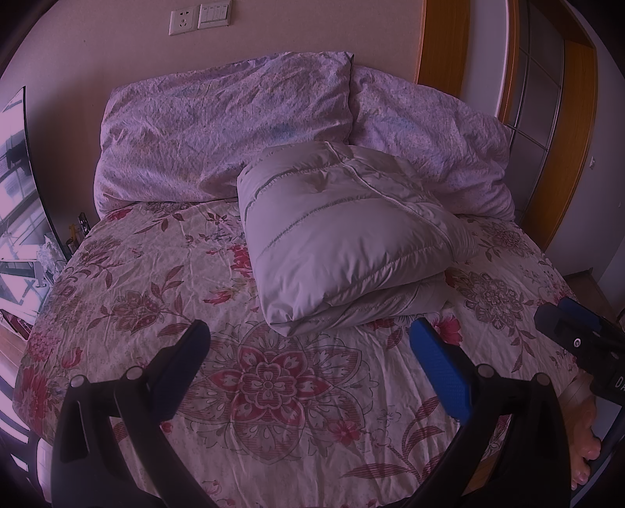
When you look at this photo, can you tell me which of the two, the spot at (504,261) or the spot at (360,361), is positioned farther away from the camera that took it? The spot at (504,261)
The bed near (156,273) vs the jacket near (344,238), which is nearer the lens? The jacket
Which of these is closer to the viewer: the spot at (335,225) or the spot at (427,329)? The spot at (427,329)
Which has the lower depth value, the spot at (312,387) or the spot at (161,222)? The spot at (312,387)
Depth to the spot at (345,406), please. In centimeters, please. 19.5 cm
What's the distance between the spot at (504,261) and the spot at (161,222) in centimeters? 72.3 cm
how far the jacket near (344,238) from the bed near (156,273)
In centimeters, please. 27.4 cm
